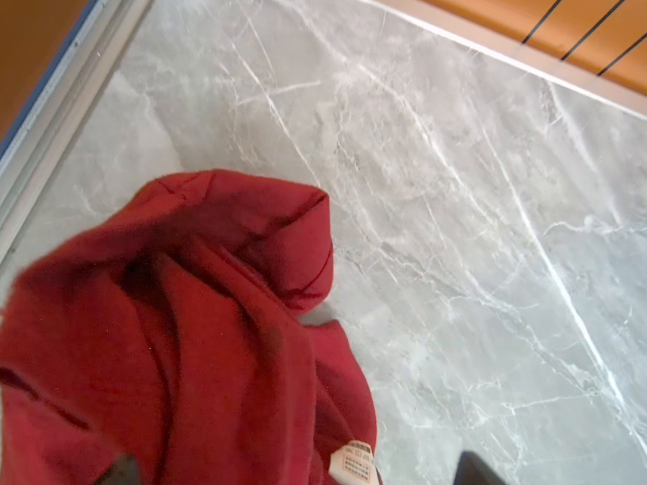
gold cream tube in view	No
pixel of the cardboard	Cardboard not found
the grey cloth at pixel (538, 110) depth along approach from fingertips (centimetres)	No grey cloth in this image
end effector lateral offset to the cloth at pixel (188, 332) (centimetres)	left: 4.1
